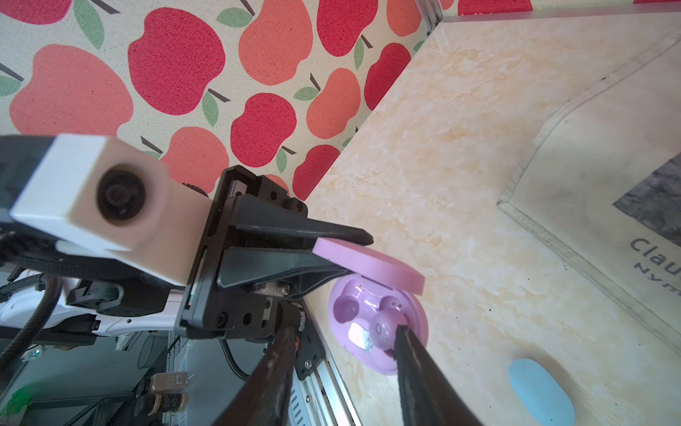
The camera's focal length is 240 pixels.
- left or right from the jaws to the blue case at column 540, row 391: Right.
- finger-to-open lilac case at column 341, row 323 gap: 3.5 cm.
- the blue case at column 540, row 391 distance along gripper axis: 8.1 cm.
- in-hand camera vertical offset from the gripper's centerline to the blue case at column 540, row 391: Down by 18.6 cm.
